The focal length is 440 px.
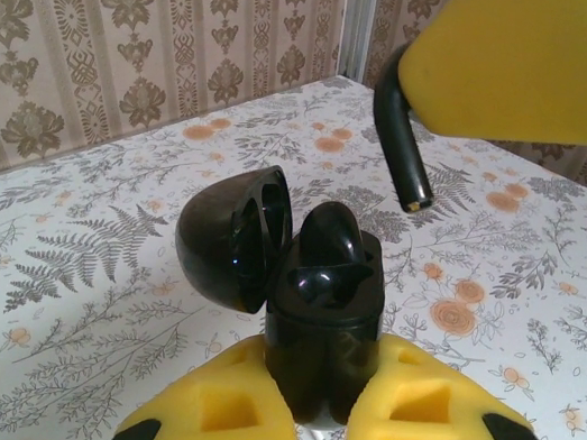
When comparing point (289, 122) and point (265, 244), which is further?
point (289, 122)

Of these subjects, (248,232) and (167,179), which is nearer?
(248,232)

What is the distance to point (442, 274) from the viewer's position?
426mm

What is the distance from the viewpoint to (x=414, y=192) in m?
0.07

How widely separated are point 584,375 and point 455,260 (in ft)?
0.48

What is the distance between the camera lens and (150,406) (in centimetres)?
6.7

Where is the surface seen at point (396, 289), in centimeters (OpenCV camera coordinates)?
(9.7, 6.4, 40.8)

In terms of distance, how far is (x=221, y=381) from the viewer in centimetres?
7.1

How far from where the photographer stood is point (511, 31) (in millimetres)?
54

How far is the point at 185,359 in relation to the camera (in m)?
0.34

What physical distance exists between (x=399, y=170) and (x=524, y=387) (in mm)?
338

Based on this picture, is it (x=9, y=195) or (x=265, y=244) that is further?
(x=9, y=195)

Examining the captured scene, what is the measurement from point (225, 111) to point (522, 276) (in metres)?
0.46

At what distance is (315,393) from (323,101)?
26.98 inches

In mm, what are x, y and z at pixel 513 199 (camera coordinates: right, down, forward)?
(279, -26, 539)

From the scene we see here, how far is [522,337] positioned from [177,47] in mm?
550

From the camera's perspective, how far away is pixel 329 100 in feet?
2.37

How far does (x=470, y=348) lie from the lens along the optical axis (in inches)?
14.23

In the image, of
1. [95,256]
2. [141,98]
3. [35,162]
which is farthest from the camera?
[141,98]

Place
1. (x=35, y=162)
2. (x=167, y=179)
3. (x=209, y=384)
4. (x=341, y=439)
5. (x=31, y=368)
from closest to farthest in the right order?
(x=209, y=384) → (x=341, y=439) → (x=31, y=368) → (x=167, y=179) → (x=35, y=162)

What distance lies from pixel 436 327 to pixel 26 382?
0.32m

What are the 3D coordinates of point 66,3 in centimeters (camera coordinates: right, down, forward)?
(-25.4, -24.2, 48.9)

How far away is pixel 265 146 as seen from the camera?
1.939 feet
